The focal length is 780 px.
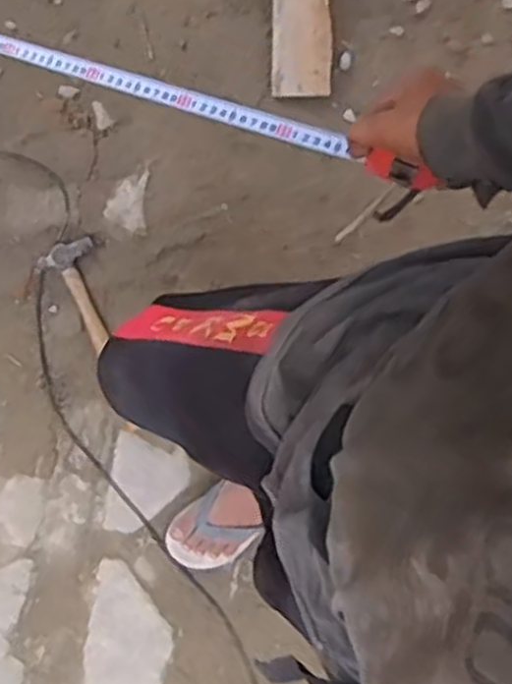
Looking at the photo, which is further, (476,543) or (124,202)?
(124,202)

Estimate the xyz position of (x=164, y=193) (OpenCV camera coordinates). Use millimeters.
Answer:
(-174, -281, 1440)

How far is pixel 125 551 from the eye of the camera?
1363 mm

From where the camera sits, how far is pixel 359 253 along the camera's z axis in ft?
4.94

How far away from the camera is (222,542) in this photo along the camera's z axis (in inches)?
53.97

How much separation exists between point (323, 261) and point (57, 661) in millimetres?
845

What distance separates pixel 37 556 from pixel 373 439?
1106 mm

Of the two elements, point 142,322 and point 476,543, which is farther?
point 142,322

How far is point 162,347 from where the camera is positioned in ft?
2.34

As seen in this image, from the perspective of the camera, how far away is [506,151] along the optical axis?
1.711ft

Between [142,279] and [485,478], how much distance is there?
117.6cm

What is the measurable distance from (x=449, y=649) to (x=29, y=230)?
4.059ft

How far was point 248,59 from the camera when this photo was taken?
1.51m

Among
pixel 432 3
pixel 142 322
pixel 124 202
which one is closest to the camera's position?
pixel 142 322

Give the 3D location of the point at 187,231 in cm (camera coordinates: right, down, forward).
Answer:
(-13.1, -20.8, 143.8)

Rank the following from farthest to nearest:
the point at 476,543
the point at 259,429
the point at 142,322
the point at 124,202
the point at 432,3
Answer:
the point at 432,3
the point at 124,202
the point at 142,322
the point at 259,429
the point at 476,543

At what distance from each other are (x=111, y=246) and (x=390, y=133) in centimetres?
85.9

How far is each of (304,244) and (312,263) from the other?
0.145 feet

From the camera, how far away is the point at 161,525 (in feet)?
4.54

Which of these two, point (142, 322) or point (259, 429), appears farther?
point (142, 322)

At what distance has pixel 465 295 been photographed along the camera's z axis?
329mm

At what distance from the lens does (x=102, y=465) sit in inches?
53.95

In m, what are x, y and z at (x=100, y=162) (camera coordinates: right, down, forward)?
(-0.291, -0.337, 1.415)
